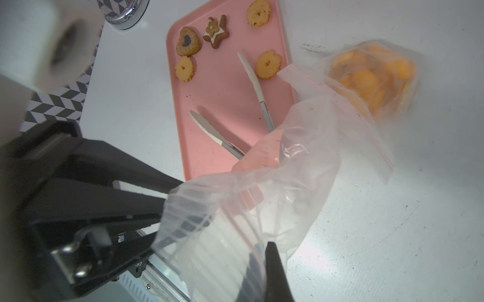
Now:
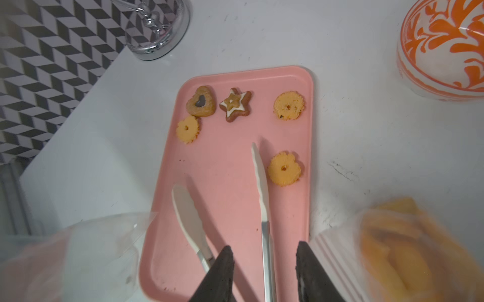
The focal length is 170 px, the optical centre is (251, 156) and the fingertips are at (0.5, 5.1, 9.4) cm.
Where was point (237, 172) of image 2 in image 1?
[233, 84]
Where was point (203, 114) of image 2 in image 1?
[192, 51]
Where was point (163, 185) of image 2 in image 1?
[181, 119]
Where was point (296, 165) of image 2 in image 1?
[275, 57]
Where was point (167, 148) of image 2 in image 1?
[173, 90]
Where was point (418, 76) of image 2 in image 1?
out of view
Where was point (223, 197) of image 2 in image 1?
[228, 108]
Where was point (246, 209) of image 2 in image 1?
[247, 109]
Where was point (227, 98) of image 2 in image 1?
[207, 26]
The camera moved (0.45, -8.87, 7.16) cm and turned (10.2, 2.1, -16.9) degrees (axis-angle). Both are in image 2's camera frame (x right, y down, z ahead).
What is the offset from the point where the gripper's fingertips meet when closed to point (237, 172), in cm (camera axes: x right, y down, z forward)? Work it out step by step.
Match in image 1: (233, 84)
Lens distortion: small, but non-square pixels can throw off triangulation
Depth: about 23.3 cm
Right of the camera = (x - centre x) * depth / focal length = (237 - 251) * 23.3 / 170 = -1.9 cm
Down from the camera = (y - centre y) * depth / focal length = (172 - 156) * 23.3 / 170 = 2.2 cm
From the fingertips = (right, down, depth) - fingertips = (-1.9, 2.2, 23.3) - (0.5, 5.1, 9.4) = (-2.4, -2.9, 13.9) cm
Would closing now pinch that exact spot? no
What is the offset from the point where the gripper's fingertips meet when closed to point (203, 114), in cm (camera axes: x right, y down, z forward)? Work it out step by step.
Match in image 1: (192, 51)
Lens distortion: small, but non-square pixels can throw off triangulation
Depth: about 27.1 cm
Right of the camera: about -7.8 cm
Down from the camera: about -6.3 cm
From the fingertips = (right, down, depth) - fingertips = (-7.8, -6.3, 27.1) - (0.5, 5.1, 9.4) = (-8.3, -11.4, 17.7) cm
Would closing now pinch that exact spot? no
